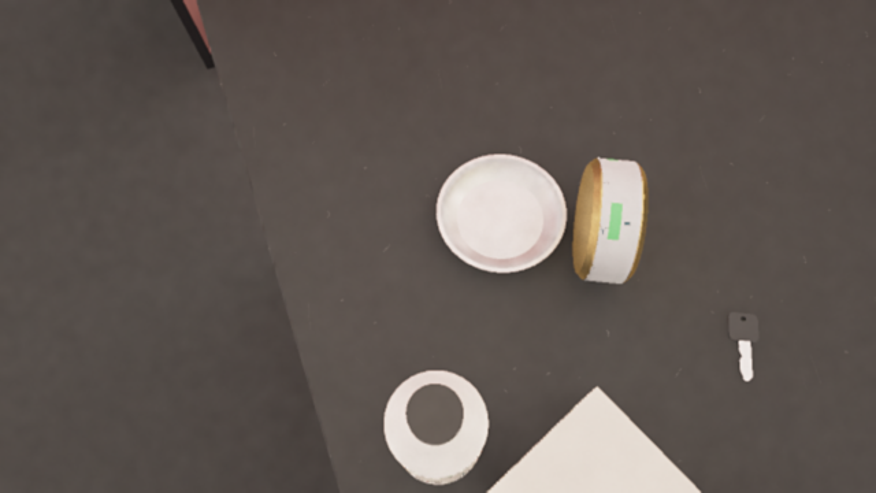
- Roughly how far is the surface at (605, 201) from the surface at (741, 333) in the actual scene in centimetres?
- Approximately 15.0 centimetres
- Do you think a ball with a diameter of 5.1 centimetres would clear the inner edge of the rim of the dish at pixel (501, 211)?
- Yes
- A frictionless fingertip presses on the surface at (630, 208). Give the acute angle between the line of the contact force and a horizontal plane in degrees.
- Approximately 77°
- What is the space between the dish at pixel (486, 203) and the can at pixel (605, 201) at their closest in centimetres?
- Approximately 0.8 centimetres
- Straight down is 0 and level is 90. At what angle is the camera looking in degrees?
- Approximately 22°
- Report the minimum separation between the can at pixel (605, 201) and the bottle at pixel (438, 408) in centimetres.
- Approximately 11.4 centimetres
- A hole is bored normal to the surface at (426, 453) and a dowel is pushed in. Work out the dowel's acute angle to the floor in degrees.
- Approximately 33°
